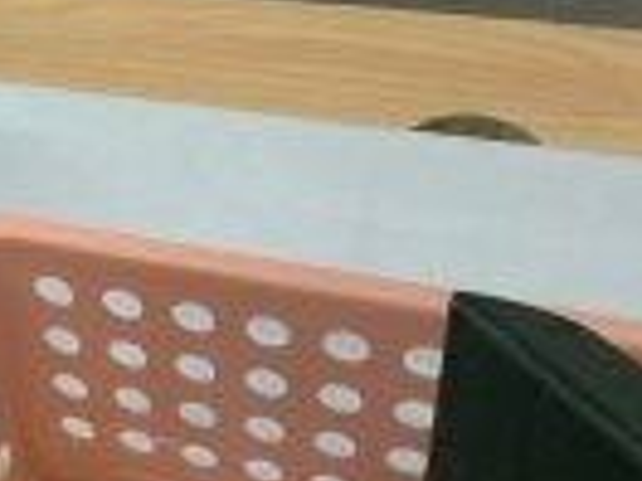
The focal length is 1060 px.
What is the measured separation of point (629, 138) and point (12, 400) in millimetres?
238

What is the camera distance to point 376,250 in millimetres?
322

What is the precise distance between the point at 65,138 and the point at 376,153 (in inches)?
4.02

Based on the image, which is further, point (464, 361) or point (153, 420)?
point (153, 420)

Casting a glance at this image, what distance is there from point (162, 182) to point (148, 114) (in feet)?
0.117

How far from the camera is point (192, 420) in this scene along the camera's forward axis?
23.1cm

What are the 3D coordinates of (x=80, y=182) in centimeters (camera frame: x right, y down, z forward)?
(-7.7, -1.9, 33.9)

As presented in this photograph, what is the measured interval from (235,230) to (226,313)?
120 mm

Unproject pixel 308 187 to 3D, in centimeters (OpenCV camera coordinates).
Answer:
(-0.5, -1.6, 33.9)

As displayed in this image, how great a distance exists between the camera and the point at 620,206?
0.337m

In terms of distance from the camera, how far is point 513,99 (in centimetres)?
40.1

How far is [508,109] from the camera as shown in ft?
1.303

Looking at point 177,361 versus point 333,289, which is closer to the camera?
point 333,289

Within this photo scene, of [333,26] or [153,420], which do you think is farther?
[333,26]

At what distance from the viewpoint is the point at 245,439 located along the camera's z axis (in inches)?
9.11

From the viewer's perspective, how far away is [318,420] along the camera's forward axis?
0.728 ft

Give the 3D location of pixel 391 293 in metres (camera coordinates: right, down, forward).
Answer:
(0.012, 0.010, 0.198)

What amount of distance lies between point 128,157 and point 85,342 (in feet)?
0.445

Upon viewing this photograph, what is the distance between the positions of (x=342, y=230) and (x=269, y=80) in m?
0.103

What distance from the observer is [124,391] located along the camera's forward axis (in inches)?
9.06

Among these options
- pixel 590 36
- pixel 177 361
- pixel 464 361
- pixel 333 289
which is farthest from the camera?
pixel 590 36

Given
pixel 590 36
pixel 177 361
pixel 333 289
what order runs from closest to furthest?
1. pixel 333 289
2. pixel 177 361
3. pixel 590 36

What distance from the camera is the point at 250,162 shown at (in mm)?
347
